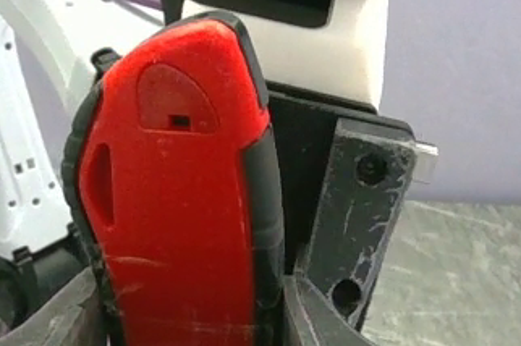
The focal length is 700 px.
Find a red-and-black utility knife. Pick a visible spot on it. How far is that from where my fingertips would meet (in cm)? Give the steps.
Where the fingertips would meet: at (199, 292), depth ≈ 14.9 cm
Red-and-black utility knife: at (172, 170), depth ≈ 11.9 cm
Forward = object depth − fingertip depth = 11.9 − 14.9 = -3.0 cm
Right of the fingertips ≈ -0.3 cm
Down from the fingertips ≈ -2.4 cm
Total distance = √(forward² + right² + down²) = √((-3.0)² + (-0.3)² + (-2.4)²) = 3.9 cm
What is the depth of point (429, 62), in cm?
77.4
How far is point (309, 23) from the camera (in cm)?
18.5
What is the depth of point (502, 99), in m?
0.802
